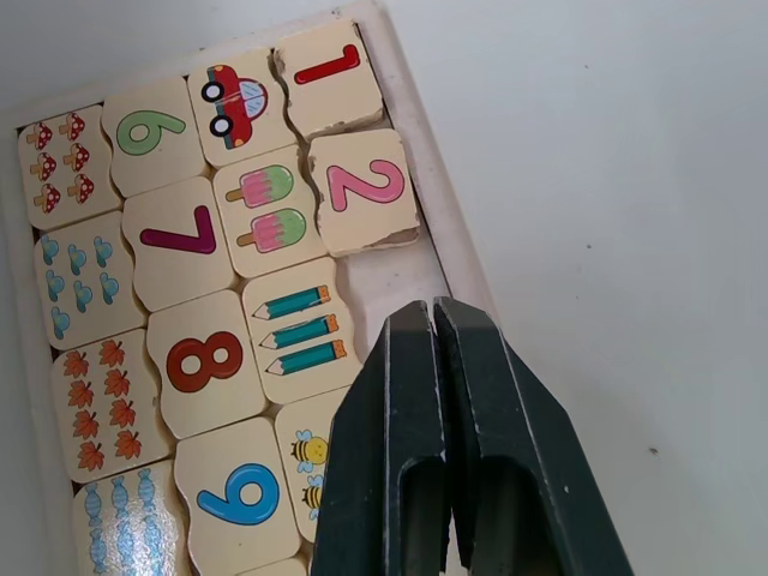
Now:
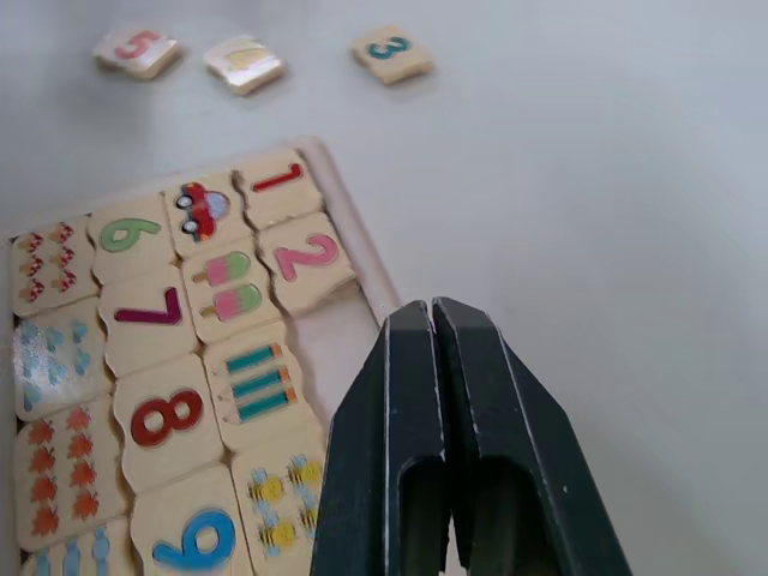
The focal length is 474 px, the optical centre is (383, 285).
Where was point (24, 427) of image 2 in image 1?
[59, 357]
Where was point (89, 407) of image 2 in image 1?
[122, 341]
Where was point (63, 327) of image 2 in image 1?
[85, 245]
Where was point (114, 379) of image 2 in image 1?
[146, 312]
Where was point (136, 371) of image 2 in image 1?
[169, 305]
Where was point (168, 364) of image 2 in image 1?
[203, 300]
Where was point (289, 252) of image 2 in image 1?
[342, 174]
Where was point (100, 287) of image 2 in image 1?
[122, 200]
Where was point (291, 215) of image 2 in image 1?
[343, 119]
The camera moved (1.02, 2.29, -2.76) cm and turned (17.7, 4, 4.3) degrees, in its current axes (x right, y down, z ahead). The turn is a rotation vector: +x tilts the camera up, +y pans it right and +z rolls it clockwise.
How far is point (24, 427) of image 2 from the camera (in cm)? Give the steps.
Match in image 1: (59, 357)
Lens distortion: small
With the camera's turn undone = (59, 357) rotated by (-17.7, -4, -4.3) degrees = (-21, 560)
Parallax in y = 560 - 427 = 133 px
Pixels from centre = 560 - 285 = 275 px
Depth = (focal length * move down - pixels from centre * move ahead) / parallax = (474 * 2.29 - 275 * (-2.76)) / 133 = (1085.46 - (-759)) / 133 = 1844.46 / 133 = 13.9 cm
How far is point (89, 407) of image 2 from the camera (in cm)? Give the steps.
Match in image 1: (122, 341)
Lens distortion: small
With the camera's turn undone = (122, 341) rotated by (-17.7, -4, -4.3) degrees = (59, 532)
Parallax in y = 532 - 407 = 125 px
Pixels from centre = 532 - 285 = 247 px
Depth = (focal length * move down - pixels from centre * move ahead) / parallax = (474 * 2.29 - 247 * (-2.76)) / 125 = (1085.46 - (-681.72)) / 125 = 1767.18 / 125 = 14.1 cm
